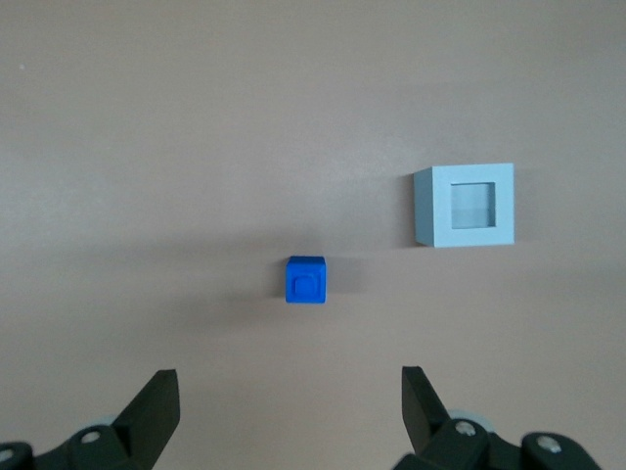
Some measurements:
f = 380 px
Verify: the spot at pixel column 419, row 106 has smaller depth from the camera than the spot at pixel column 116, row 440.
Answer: No
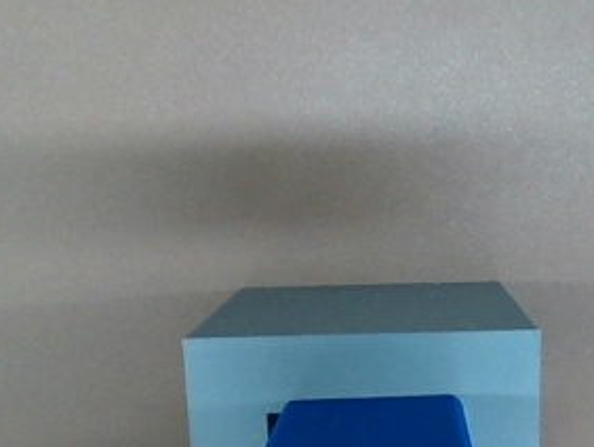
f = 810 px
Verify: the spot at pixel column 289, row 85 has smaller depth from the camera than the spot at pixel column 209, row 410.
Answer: No
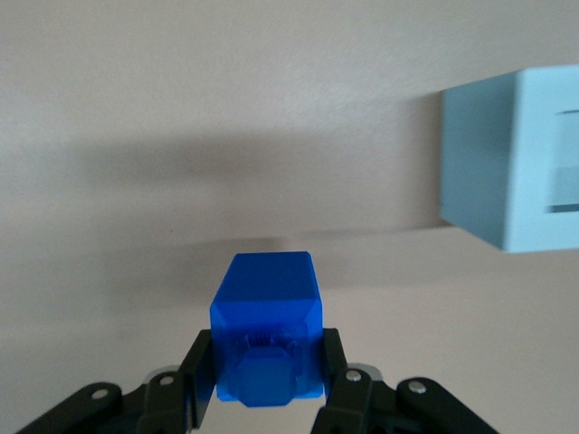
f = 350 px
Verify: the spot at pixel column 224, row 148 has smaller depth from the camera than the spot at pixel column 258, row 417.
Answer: Yes
